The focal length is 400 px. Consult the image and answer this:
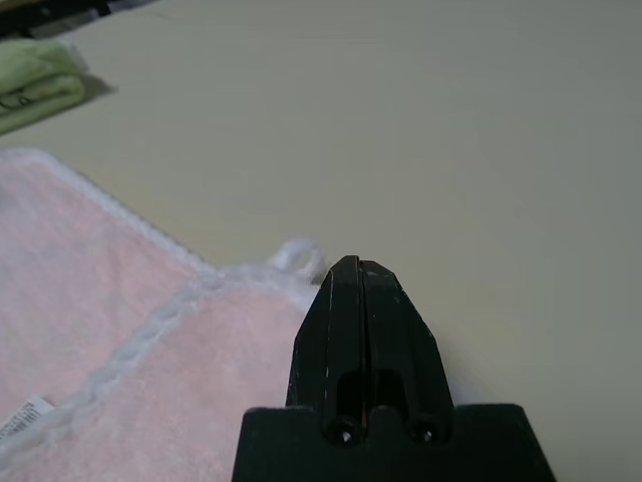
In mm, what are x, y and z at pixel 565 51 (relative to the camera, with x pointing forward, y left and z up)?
(357, -226, 173)

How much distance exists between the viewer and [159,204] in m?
0.248

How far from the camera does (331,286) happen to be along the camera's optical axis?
108mm

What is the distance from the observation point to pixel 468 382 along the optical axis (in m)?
0.149

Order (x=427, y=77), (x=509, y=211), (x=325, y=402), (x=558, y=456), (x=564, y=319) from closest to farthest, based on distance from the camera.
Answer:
(x=325, y=402) → (x=558, y=456) → (x=564, y=319) → (x=509, y=211) → (x=427, y=77)

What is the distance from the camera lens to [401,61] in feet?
1.237

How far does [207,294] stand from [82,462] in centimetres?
7.2

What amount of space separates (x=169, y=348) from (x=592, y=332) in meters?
0.170

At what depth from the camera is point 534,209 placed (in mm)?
214

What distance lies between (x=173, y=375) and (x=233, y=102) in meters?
0.262

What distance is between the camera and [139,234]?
216mm

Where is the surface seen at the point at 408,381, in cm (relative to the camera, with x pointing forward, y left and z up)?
(7.7, -1.8, -2.7)

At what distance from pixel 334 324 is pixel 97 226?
0.604 ft

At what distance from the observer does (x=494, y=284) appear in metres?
0.180

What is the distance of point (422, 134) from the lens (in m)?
0.280

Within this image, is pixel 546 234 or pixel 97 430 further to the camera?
pixel 546 234

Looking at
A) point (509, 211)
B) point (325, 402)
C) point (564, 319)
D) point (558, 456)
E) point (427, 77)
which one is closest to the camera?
point (325, 402)

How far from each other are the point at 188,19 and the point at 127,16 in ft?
0.420

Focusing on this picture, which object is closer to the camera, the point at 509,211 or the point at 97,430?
the point at 97,430

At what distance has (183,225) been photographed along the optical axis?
231mm

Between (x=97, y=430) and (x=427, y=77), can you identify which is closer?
(x=97, y=430)

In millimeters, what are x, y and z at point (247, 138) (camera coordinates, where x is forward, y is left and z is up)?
(299, 53, 78)

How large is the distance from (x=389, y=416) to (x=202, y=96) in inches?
14.15
